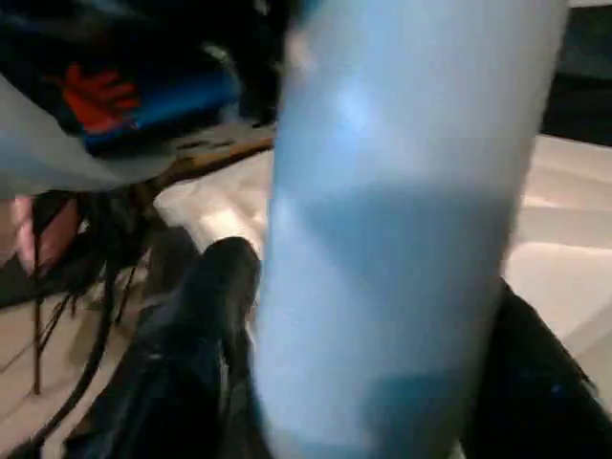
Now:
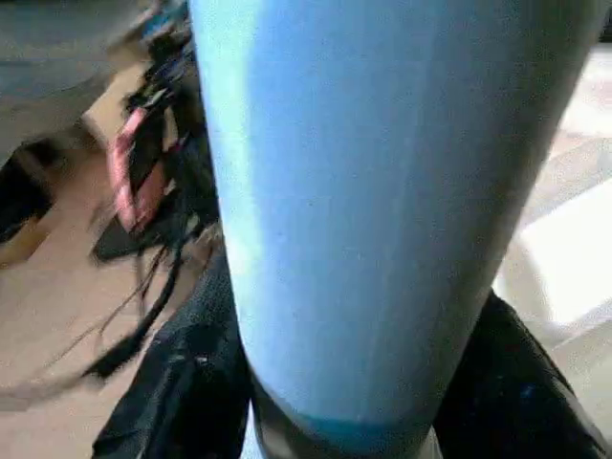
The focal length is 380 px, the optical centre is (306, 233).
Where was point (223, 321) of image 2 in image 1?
on the gripper
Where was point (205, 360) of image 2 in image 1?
on the gripper
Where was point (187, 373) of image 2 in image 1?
on the gripper
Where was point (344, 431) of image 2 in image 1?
out of view
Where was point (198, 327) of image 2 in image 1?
on the gripper
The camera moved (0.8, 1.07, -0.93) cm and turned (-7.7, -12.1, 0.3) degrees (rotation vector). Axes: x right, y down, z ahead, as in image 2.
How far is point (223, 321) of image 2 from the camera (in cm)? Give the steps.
Match in image 1: it moves with the camera, so can't triangulate
Depth by eye ≈ 6.9 cm
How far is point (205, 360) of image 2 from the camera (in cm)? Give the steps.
Match in image 1: it moves with the camera, so can't triangulate
Depth by eye ≈ 6.2 cm
